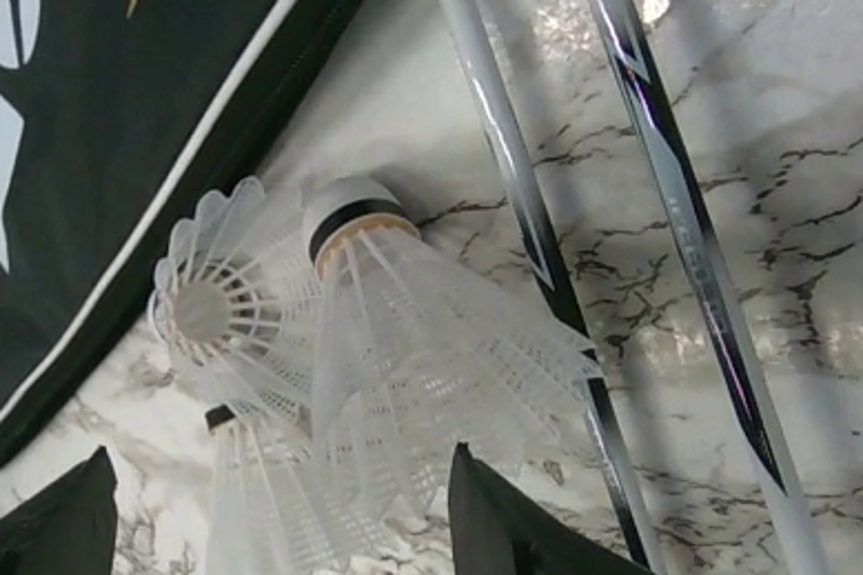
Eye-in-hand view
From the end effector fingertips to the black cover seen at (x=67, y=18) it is 17 centimetres.
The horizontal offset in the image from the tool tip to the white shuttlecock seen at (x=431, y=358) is 3 centimetres right.
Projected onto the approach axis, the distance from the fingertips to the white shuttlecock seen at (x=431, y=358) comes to 4 centimetres.
